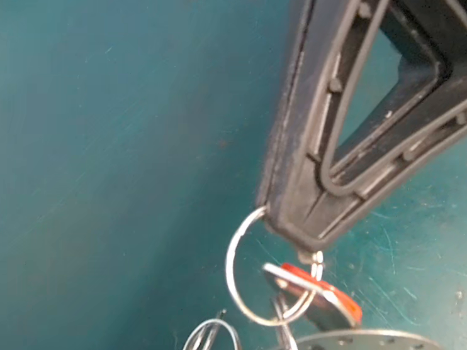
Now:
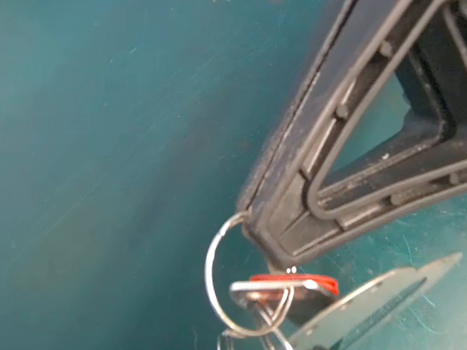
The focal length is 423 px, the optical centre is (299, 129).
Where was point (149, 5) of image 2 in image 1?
[124, 4]
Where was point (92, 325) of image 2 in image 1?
[70, 331]
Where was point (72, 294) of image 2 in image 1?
[48, 301]
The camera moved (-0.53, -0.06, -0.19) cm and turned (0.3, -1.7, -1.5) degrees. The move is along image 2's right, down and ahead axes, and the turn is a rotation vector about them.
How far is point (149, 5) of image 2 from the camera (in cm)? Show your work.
Same point in image 1: (124, 4)
Lens distortion: small, but non-square pixels can throw off triangulation
Estimated depth ≈ 34.4 cm
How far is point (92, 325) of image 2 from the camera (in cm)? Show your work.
Same point in image 1: (70, 331)
Lens distortion: small, but non-square pixels can throw off triangulation
Estimated depth ≈ 22.3 cm
